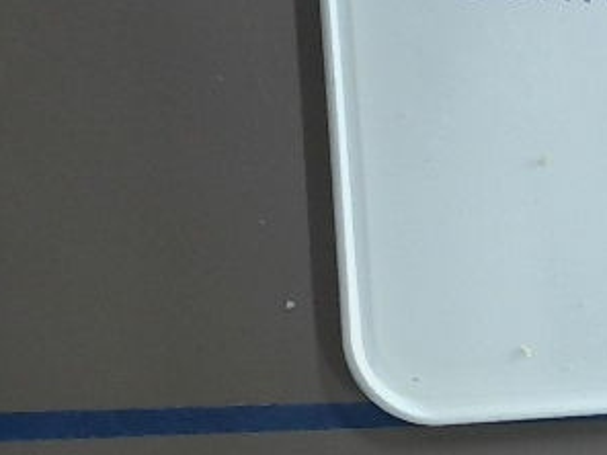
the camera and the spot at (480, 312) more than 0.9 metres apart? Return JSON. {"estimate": false}
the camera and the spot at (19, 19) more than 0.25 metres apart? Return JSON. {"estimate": true}
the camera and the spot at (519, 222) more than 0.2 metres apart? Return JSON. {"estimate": true}
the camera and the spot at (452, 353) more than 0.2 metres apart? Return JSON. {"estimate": true}
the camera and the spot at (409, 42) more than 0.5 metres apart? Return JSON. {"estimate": false}
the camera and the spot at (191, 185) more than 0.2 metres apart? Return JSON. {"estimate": true}
